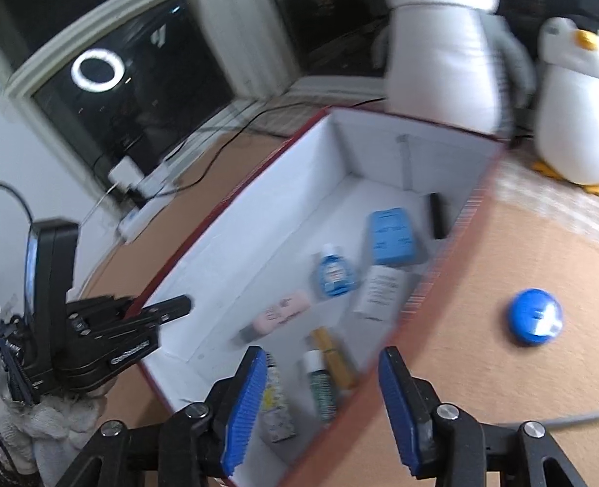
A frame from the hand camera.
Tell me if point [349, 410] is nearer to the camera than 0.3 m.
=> Yes.
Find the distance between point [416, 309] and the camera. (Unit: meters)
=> Maybe 0.143 m.
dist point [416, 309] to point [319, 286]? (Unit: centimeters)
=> Roughly 15.3 cm.
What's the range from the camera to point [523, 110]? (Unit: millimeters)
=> 321 mm or so.
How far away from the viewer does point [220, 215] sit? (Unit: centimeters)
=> It's roughly 26.0 cm from the lens.
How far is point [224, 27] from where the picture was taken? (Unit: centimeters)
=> 49.8 cm.
